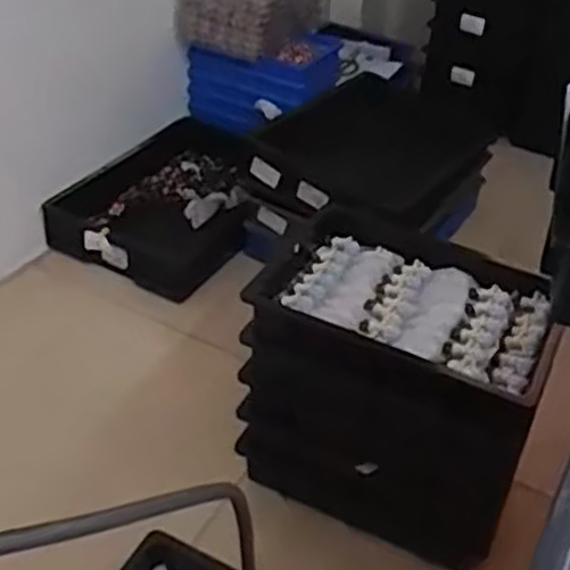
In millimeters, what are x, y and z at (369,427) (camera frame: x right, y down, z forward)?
(134, 223, 1283)

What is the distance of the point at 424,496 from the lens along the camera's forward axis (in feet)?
4.191

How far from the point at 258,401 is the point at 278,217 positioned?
94.1cm

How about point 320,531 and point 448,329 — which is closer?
point 448,329

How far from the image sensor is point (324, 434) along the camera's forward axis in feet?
4.391

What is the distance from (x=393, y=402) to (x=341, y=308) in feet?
0.596

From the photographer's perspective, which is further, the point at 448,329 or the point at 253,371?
the point at 253,371

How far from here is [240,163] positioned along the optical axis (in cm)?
291.9

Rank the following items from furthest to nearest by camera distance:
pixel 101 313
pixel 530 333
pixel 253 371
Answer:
pixel 101 313, pixel 253 371, pixel 530 333

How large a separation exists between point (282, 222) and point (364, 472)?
3.612ft

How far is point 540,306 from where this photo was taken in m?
1.313

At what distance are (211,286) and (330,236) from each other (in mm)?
739

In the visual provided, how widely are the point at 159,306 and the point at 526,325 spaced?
1.054m

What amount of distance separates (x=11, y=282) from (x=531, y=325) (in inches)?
57.32

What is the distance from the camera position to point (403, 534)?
1.317 metres

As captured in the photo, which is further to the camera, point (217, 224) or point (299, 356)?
point (217, 224)

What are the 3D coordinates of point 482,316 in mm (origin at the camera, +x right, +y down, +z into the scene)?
(322, 51, 1302)

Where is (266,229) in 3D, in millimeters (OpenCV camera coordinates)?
(-51, -160, 2291)

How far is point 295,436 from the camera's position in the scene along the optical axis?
138.9 centimetres

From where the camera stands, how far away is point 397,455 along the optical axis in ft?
4.155

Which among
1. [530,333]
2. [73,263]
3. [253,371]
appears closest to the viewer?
[530,333]

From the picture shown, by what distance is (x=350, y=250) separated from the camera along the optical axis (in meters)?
1.470

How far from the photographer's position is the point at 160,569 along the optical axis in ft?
3.917
